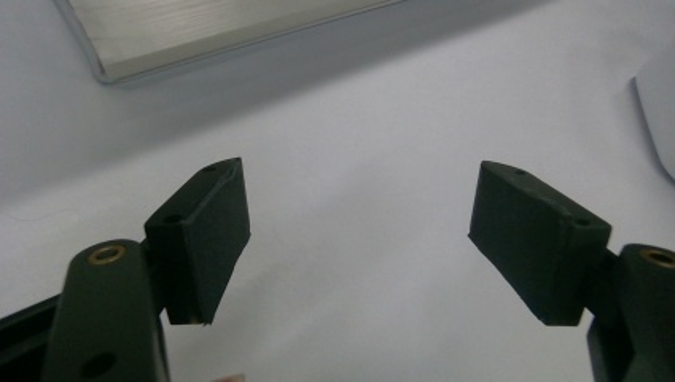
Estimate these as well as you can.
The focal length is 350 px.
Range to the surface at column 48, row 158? 152 millimeters.
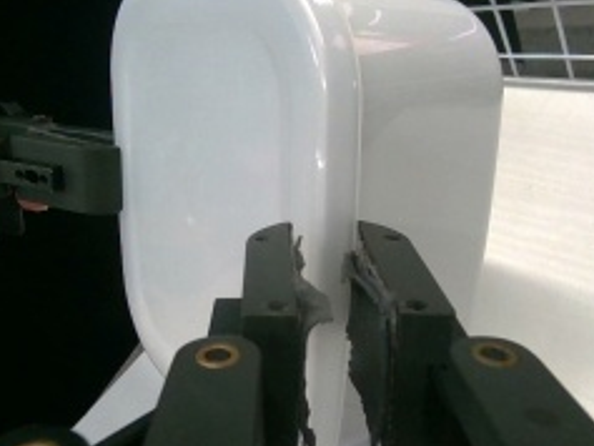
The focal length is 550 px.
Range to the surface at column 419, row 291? 79 millimeters.
